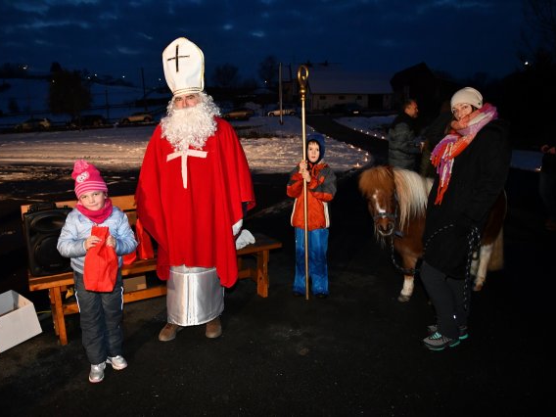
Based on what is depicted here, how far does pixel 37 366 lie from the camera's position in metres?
3.62

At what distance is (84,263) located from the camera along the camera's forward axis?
10.7ft

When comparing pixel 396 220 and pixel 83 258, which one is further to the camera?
pixel 396 220

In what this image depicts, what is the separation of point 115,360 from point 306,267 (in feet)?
7.50

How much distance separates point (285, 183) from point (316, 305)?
8.42 metres

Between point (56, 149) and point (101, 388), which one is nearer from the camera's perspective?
point (101, 388)

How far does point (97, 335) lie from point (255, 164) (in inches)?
559

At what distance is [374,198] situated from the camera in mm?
4324

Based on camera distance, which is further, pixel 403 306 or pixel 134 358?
pixel 403 306

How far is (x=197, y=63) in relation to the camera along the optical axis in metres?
3.86

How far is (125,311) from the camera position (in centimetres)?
467

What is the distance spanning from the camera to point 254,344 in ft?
13.2

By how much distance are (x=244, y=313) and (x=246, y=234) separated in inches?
36.0

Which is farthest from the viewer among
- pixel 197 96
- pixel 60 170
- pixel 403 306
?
pixel 60 170

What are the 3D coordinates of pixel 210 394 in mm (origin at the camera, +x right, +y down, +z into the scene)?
(-543, 1507, 3284)

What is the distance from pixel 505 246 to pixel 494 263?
158 centimetres

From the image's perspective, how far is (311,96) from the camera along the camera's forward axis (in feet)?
201

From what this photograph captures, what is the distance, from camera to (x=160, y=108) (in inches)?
2859

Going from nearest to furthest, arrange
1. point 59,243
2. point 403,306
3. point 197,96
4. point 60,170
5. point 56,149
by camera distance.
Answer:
point 59,243 → point 197,96 → point 403,306 → point 60,170 → point 56,149

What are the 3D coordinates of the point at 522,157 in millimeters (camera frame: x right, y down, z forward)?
(10745, -2264, 18192)

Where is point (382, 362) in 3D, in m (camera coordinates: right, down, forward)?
(0.94, 1.39, 3.71)

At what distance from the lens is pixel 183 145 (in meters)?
3.80

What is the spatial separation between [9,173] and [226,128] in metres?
16.0
